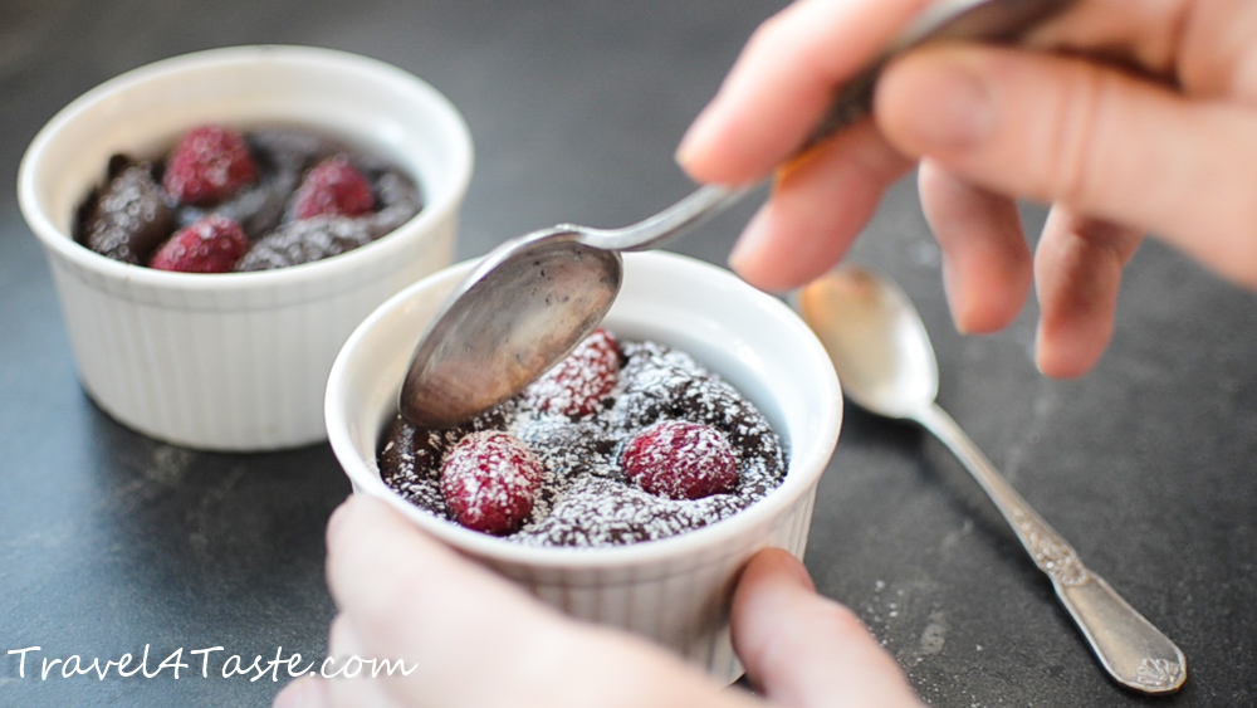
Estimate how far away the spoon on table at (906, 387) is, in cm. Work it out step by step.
Edge pixels: (822, 277), (1144, 693)
True size ≈ 10.5 cm
Size in the image = sqrt((1144 - 822)^2 + (693 - 277)^2) = 526 px
Focal length ≈ 2310 px
Depth = focal length * true size / size in the image = 2310 * 10.5 / 526 = 46.1 cm
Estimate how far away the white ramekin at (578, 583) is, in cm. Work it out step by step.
Edge pixels: (363, 320), (805, 551)
True size ≈ 8.6 cm
Size in the image = sqrt((805 - 363)^2 + (551 - 320)^2) = 499 px
Depth = focal length * true size / size in the image = 2310 * 8.6 / 499 = 39.8 cm
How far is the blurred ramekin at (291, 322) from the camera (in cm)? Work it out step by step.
Edge pixels: (17, 180), (472, 180)
True size ≈ 8.9 cm
Size in the image = 472 - 17 = 455 px
Depth = focal length * true size / size in the image = 2310 * 8.9 / 455 = 45.2 cm
